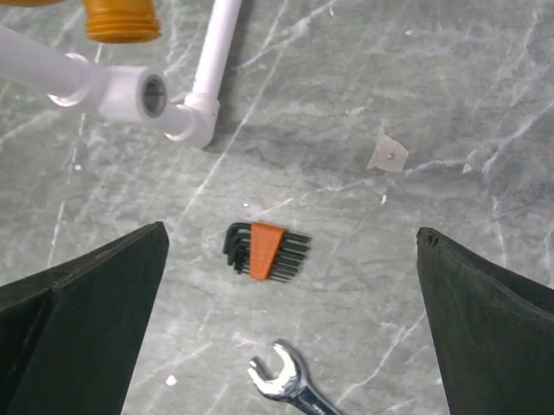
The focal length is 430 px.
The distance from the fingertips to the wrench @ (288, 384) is 0.277 m.
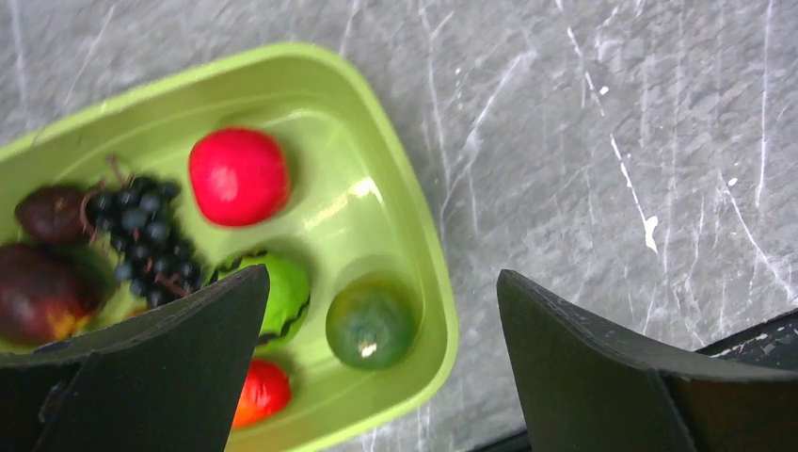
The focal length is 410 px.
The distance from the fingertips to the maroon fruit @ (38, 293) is 0.303 m.
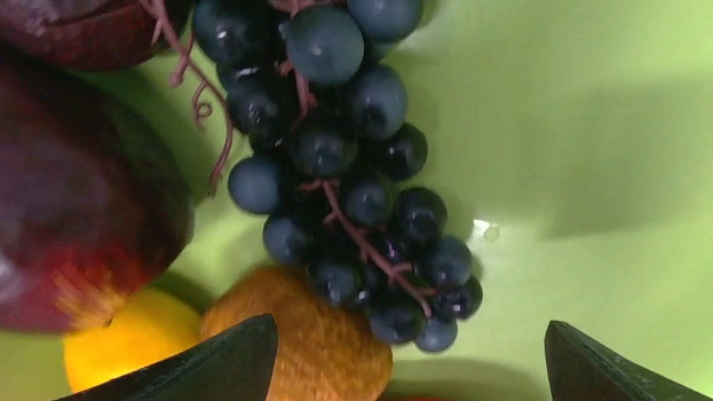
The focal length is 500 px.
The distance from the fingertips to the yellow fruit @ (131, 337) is 0.099 m.
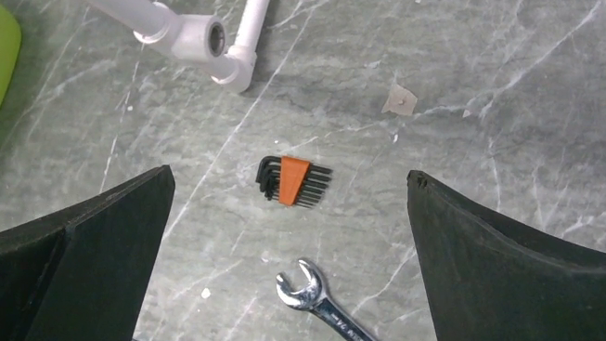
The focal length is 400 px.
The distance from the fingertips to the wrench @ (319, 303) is 0.299 m.
